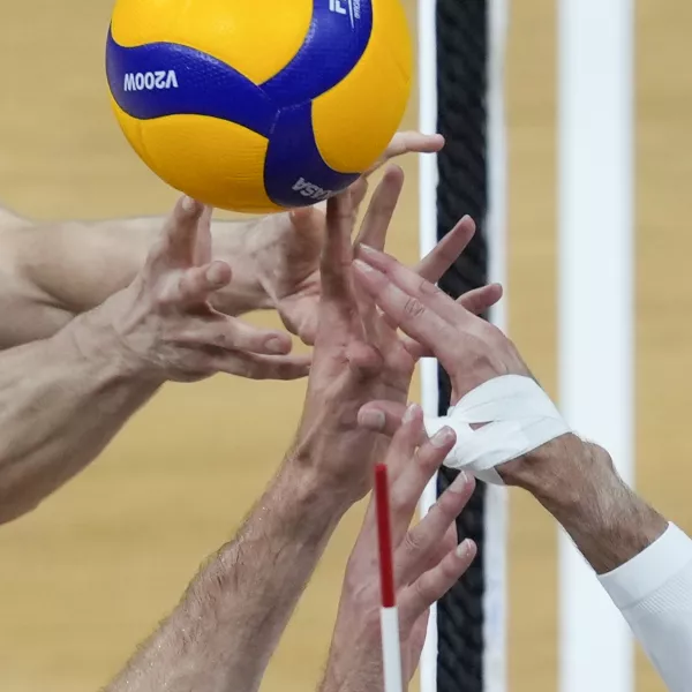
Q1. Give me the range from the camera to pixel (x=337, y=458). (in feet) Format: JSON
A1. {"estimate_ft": 4.7}

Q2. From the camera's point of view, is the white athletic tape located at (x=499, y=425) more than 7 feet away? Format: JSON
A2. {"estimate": false}

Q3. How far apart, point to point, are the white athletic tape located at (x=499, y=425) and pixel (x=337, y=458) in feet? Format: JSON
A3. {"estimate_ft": 0.5}

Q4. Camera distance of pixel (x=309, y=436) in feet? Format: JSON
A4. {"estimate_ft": 4.7}

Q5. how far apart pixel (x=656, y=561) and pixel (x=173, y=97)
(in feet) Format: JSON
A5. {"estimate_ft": 1.5}

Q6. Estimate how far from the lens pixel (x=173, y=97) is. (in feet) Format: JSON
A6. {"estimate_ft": 4.2}

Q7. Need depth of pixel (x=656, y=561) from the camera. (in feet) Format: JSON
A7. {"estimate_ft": 4.5}

